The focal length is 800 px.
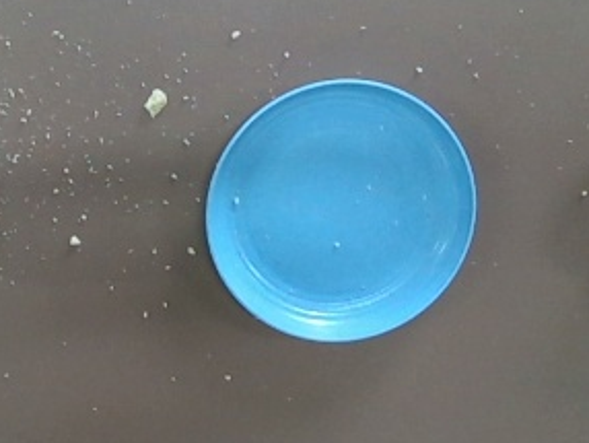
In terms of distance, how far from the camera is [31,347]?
60.9 cm

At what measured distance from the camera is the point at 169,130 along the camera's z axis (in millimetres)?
580

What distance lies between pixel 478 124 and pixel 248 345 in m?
0.243

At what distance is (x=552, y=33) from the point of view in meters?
0.602

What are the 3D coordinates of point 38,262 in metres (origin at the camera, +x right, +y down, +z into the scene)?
(-0.196, 0.032, 0.592)

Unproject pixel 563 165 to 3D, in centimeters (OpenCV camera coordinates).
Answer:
(20.0, -4.2, 63.0)

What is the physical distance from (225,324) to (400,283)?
138mm

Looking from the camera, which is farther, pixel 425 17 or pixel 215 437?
pixel 215 437

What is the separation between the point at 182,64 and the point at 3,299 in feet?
0.745

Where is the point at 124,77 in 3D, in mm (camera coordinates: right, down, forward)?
(-123, -104, 565)

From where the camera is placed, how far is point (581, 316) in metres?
0.666

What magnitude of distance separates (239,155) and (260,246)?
73 mm

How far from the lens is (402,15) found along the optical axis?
0.583m

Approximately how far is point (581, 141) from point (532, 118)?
0.141 ft

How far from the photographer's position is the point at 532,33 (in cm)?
60.0

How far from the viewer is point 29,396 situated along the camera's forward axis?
24.38 inches

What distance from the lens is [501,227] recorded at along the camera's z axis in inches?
25.07

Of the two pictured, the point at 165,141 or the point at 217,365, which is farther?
the point at 217,365

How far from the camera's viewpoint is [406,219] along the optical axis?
0.615 metres

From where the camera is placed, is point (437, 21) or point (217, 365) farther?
point (217, 365)

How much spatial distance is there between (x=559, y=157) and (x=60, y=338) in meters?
0.406
